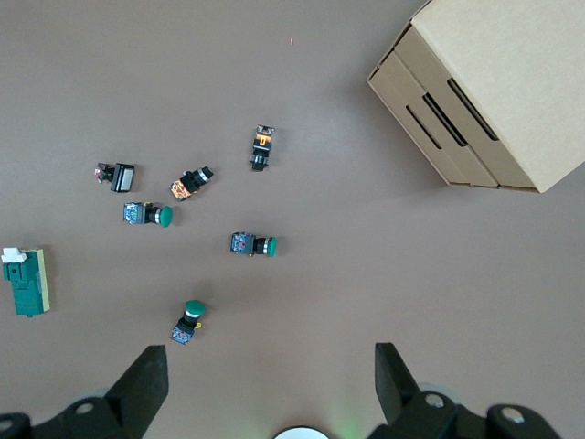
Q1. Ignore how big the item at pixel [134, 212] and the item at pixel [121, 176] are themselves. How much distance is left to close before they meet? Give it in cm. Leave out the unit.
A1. 2.0

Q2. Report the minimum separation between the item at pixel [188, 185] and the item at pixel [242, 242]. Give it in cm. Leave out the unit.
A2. 10.0

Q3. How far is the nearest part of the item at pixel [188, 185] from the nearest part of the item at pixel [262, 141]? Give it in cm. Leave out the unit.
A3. 6.9

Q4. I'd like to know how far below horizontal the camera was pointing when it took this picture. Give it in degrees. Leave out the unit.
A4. 82

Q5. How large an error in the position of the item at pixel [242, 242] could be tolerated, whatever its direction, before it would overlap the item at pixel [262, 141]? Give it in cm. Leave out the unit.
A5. 11.1

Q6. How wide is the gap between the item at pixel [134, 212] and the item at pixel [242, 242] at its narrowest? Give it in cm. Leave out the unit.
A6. 11.3

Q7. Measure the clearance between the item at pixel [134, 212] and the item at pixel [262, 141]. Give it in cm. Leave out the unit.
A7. 16.2

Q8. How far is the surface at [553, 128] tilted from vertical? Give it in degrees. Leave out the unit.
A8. 89

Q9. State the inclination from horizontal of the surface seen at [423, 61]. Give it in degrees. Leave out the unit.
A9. 89

